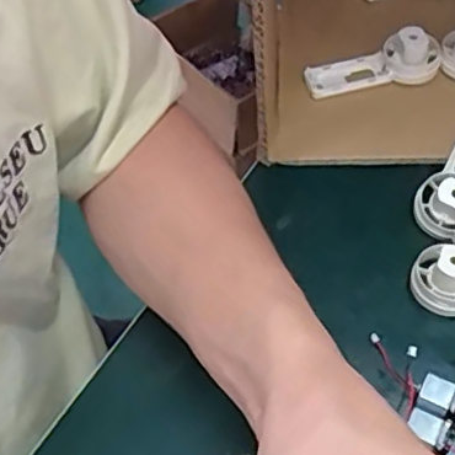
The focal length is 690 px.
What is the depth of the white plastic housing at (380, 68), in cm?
46.6
